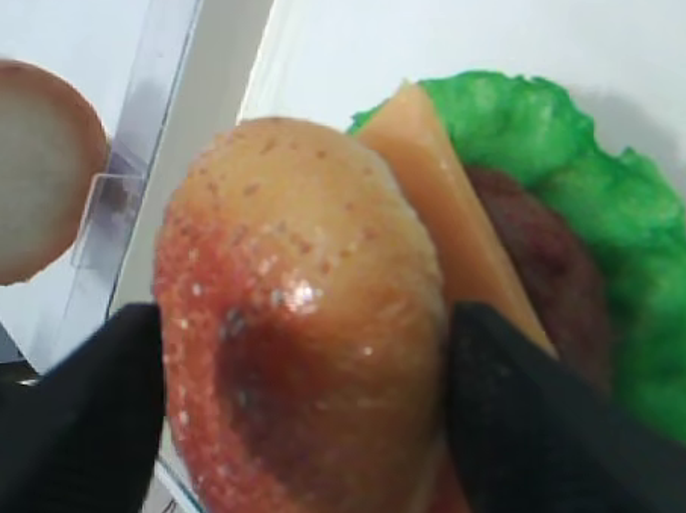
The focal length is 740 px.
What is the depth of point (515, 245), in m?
0.141
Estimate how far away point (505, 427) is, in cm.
9.4
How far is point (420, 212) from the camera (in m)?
0.150
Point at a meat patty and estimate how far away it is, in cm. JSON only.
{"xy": [556, 268], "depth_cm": 13.9}
